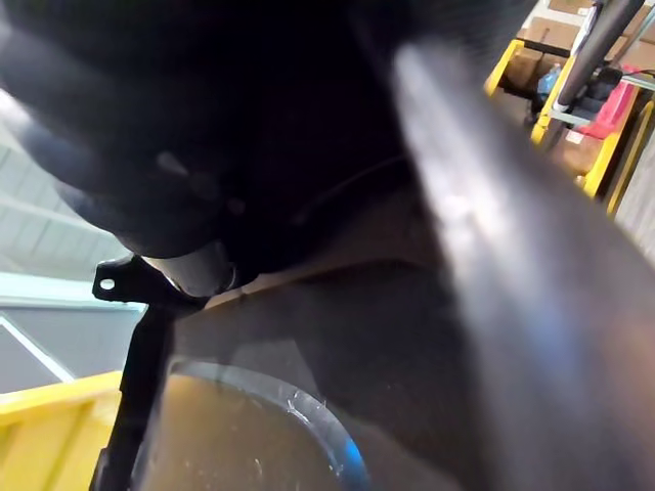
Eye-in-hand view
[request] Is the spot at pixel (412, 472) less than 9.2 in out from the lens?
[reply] yes
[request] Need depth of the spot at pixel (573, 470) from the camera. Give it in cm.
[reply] 7.6 cm
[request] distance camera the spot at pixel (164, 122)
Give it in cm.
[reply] 7.2 cm
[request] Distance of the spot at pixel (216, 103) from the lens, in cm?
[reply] 7.6 cm
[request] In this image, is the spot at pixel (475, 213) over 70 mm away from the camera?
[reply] yes
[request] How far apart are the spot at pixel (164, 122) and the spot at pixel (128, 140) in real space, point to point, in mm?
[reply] 9 mm
